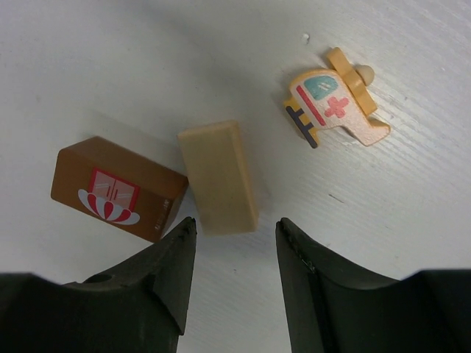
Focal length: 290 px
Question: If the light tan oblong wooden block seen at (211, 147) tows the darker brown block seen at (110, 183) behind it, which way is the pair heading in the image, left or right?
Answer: Right.

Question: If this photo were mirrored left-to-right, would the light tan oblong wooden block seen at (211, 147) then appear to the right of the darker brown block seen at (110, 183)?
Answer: No.

